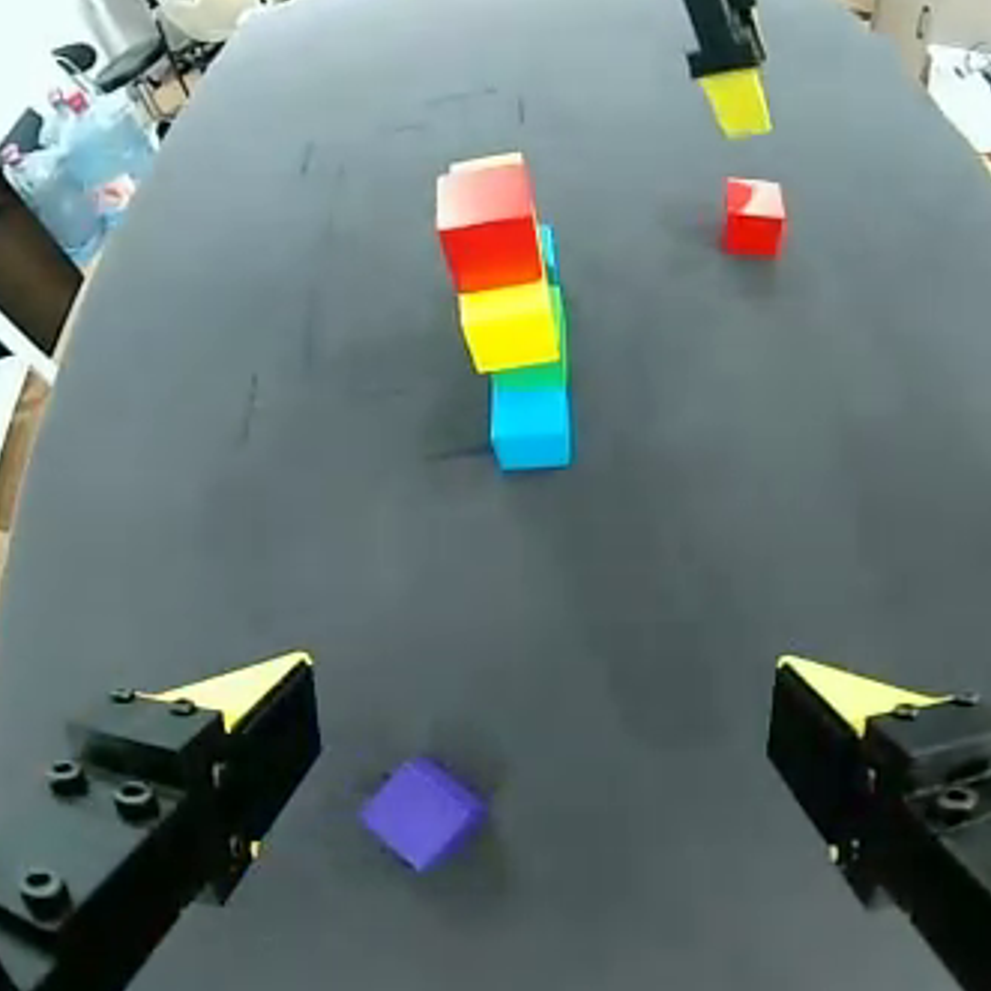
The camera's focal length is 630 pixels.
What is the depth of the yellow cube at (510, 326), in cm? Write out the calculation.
Physical size ≈ 3.0 cm
Edges: (466, 336), (554, 318)
Size in pixels = √((554 − 466)² + (336 − 318)²) = 90 px
Depth = focal length × physical size ÷ size in pixels = 630 × 3.0 ÷ 90 = 21.0 cm
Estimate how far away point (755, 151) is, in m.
0.369
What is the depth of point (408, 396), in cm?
30.3
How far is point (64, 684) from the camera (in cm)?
24.4
